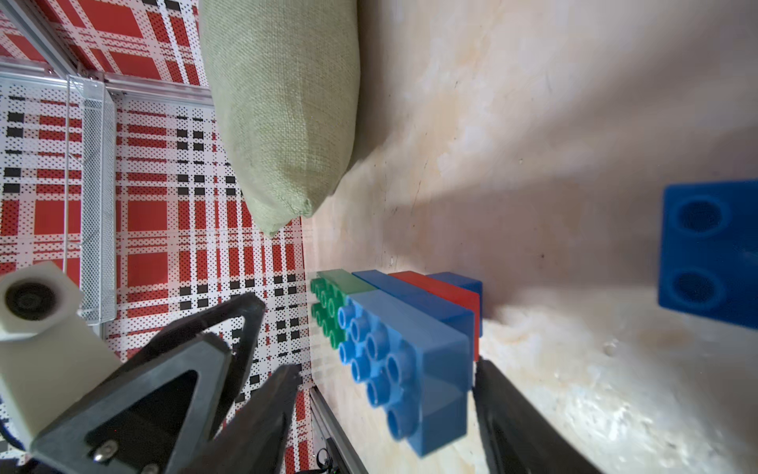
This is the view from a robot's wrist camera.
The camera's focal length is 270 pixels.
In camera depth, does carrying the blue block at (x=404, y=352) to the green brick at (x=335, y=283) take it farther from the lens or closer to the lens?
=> Farther
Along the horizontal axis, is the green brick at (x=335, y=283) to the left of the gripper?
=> Yes
